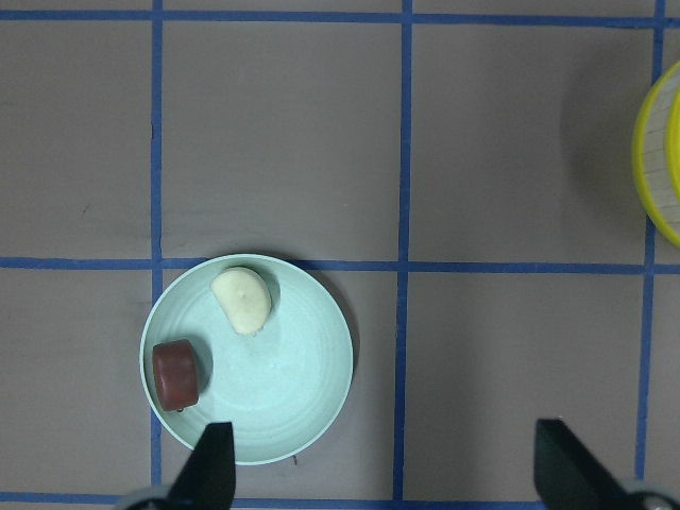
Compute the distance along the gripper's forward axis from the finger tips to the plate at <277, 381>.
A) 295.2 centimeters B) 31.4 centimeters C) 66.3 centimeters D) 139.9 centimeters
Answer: B
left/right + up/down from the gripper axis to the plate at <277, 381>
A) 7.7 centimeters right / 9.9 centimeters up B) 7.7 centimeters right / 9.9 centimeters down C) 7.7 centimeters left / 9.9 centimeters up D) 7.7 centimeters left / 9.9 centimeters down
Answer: D
